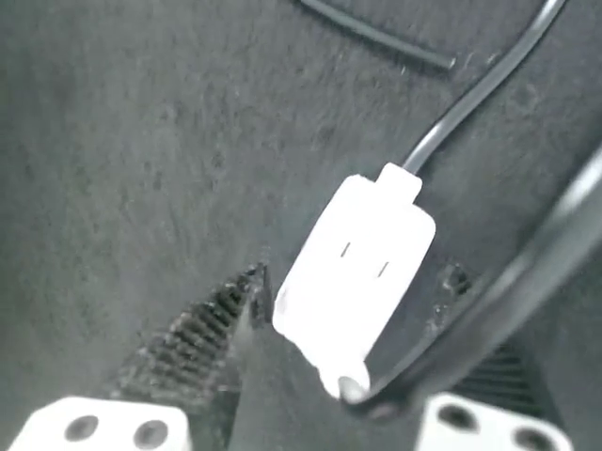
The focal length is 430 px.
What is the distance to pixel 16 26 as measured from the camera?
131 millimetres

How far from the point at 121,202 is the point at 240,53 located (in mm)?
61

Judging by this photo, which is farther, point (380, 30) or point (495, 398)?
point (380, 30)

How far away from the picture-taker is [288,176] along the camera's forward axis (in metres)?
0.135

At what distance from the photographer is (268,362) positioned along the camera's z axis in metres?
0.148

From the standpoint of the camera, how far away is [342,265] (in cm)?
11.9

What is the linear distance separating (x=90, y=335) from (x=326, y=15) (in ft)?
0.432

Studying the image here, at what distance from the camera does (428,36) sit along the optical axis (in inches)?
4.89

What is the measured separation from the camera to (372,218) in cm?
11.9

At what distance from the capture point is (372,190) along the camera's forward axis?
12.0 centimetres

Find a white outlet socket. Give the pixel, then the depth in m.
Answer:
(362, 268), 0.119 m

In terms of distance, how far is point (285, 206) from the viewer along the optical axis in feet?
0.448

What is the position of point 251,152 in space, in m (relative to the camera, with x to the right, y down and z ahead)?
(-0.014, -0.021, 0.134)

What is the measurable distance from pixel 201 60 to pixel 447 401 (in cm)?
11.1

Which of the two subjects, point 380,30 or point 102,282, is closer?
point 380,30

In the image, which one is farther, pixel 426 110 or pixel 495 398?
pixel 426 110

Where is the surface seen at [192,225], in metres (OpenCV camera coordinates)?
(-0.034, 0.002, 0.140)

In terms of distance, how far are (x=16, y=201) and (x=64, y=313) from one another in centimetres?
4.1
